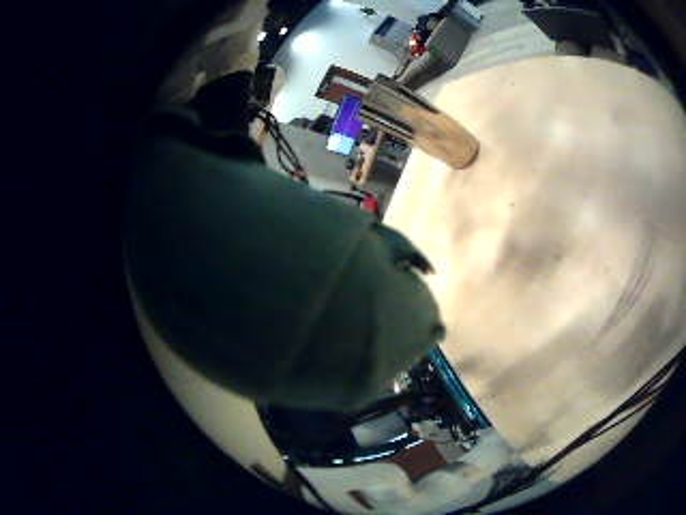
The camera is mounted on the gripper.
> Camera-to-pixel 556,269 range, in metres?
0.18
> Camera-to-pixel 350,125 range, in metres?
1.58
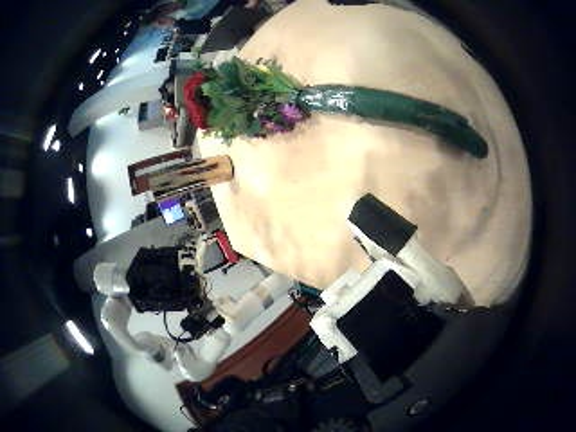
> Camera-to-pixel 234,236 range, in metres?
0.71
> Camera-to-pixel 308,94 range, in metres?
0.15
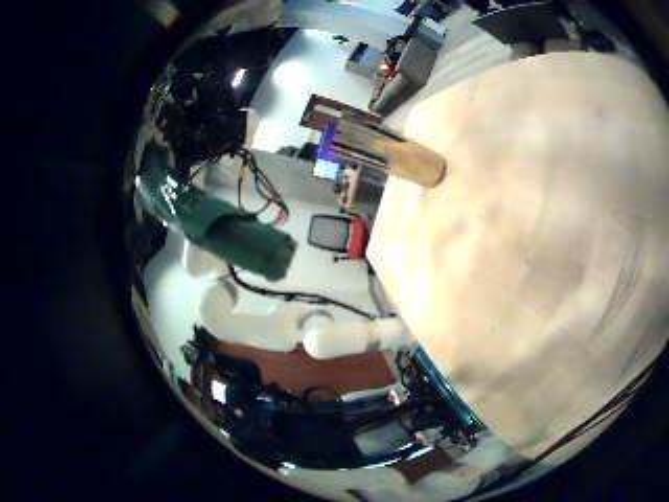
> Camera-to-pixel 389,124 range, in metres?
2.56
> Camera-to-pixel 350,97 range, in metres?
2.80
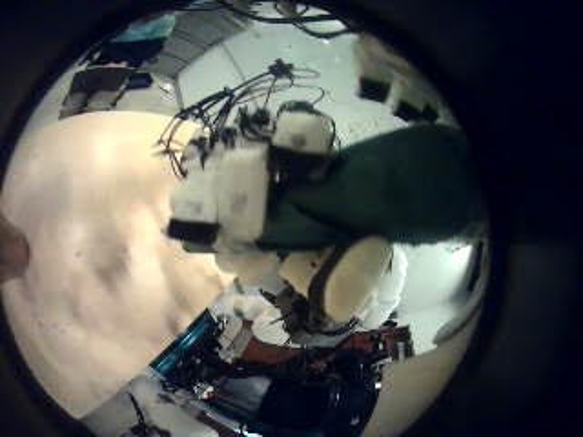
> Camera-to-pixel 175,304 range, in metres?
0.39
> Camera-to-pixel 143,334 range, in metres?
0.28
